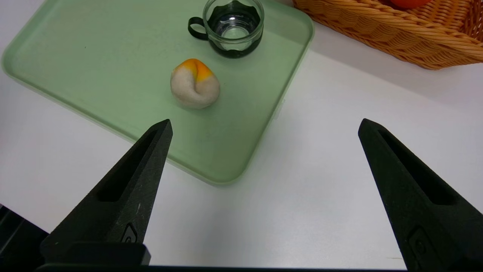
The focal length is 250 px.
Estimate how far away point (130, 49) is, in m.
0.35
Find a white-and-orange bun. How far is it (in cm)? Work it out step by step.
Location: (195, 84)
Edges: (177, 66), (211, 104)
Apparent span = sqrt((211 - 177)**2 + (104 - 66)**2) = 51 px
Real span ~ 5.9 cm
Depth = focal length * real span / apparent span = 250 * 5.9 / 51 = 28.9 cm
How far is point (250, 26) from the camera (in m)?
0.34
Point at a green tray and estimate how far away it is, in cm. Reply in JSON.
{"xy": [96, 51], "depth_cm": 35.1}
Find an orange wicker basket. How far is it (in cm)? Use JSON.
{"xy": [430, 35], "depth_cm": 24.9}
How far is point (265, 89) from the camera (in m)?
0.33
